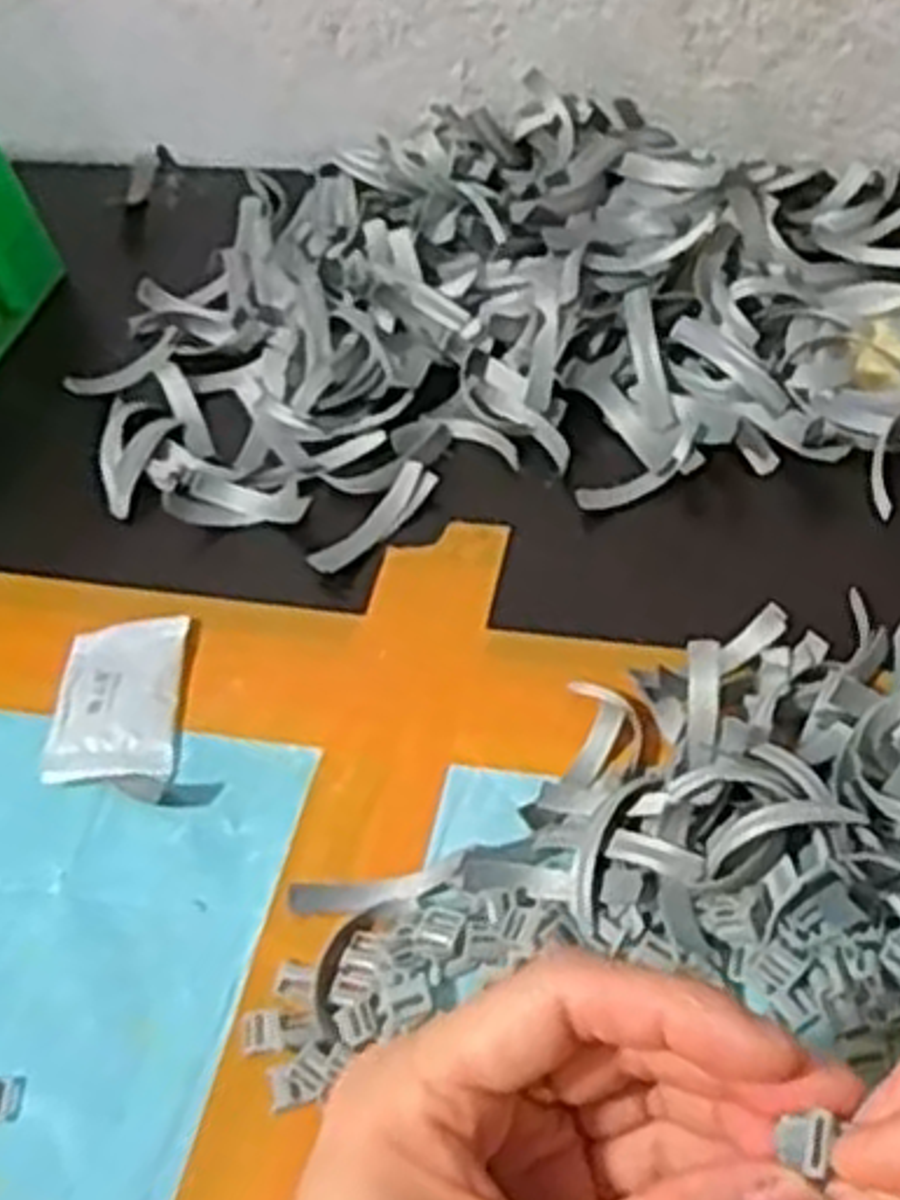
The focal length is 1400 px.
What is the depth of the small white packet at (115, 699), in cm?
45.9
